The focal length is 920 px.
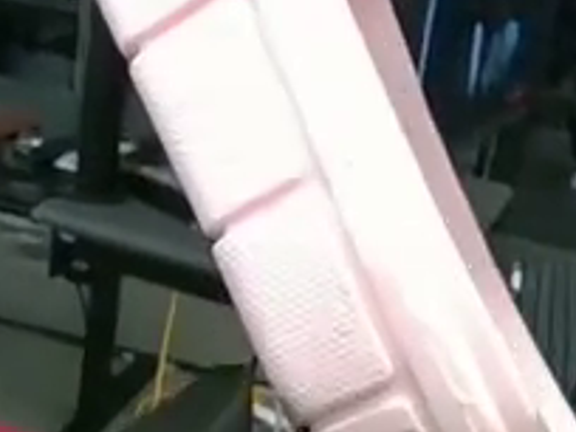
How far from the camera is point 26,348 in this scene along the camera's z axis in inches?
116.11

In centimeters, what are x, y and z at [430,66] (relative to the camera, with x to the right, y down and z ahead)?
(12.9, -13.4, 82.4)

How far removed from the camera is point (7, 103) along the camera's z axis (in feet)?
7.92

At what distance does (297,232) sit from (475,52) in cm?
89.7

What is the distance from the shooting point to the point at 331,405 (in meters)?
0.11

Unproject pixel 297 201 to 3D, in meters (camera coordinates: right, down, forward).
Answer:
(0.001, -0.002, 0.107)

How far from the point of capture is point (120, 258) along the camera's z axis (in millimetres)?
1049

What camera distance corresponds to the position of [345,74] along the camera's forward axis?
10.8cm

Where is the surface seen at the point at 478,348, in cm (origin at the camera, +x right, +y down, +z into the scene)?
(2.3, 1.6, 10.7)

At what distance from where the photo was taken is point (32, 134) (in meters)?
2.12

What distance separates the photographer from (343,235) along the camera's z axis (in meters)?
0.11

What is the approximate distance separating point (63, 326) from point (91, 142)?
215.1 centimetres

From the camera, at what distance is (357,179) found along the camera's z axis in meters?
0.11

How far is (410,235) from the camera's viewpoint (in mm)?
107
